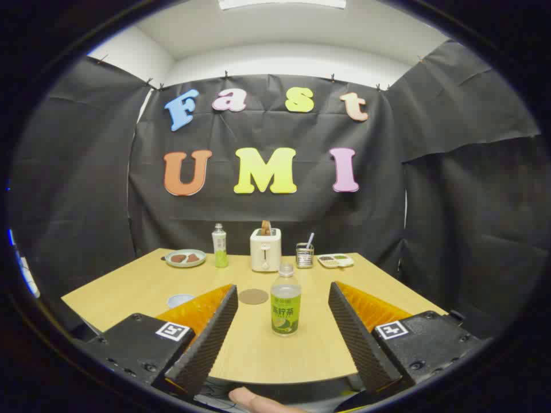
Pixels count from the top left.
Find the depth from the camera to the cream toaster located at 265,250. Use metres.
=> roughly 0.696 m
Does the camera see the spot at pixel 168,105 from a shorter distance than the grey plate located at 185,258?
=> no
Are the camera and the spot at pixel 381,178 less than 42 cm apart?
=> no
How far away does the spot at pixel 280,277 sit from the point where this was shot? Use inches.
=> roughly 12.3 in
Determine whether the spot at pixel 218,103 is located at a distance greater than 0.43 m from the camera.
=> yes
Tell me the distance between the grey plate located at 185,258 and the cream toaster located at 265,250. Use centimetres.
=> roughly 39.7 cm
